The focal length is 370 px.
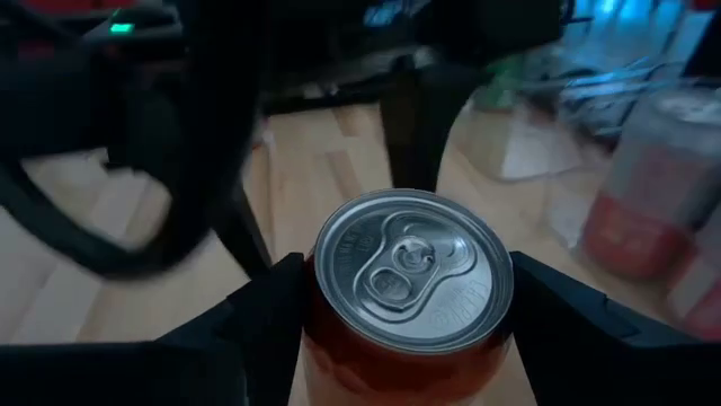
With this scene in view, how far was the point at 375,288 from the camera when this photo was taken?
0.305 ft

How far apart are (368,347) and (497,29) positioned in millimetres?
107

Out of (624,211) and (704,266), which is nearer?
(704,266)

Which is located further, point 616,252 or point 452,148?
point 452,148

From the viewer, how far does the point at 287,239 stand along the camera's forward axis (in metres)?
0.32

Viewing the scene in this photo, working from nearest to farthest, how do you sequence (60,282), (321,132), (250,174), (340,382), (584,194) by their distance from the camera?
(340,382) < (60,282) < (584,194) < (250,174) < (321,132)

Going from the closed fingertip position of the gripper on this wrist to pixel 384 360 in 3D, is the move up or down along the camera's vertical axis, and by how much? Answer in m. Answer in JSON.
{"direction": "down", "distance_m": 0.017}

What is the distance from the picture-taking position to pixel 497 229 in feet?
1.06

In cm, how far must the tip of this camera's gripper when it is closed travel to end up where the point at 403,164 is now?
5.7

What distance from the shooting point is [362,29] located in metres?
0.12

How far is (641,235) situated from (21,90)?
1.059 ft

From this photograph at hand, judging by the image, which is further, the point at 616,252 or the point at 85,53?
the point at 616,252

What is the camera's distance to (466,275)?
96 millimetres

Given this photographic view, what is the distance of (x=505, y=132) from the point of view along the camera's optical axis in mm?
468

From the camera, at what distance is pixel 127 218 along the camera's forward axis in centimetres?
35.8

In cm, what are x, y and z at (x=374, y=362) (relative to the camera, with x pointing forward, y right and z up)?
(8.5, 0.3, -3.7)

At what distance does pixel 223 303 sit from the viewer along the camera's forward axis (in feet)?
0.24

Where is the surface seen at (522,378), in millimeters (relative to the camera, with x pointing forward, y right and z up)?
(218, 96, -105)

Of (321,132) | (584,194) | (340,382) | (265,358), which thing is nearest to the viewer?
(265,358)

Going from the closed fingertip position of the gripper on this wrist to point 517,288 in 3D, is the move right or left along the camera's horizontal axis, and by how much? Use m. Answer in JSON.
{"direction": "right", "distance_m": 0.028}

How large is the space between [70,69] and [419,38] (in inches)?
4.39

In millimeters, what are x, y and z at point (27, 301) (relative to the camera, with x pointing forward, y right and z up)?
(278, -259, -75)

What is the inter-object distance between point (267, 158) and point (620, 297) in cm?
37.2

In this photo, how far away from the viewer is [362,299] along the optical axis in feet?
0.30

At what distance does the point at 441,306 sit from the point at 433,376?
1.6 cm

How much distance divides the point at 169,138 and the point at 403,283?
83 mm

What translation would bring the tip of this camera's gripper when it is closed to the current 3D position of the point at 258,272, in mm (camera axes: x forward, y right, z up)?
(33, -51, -8)
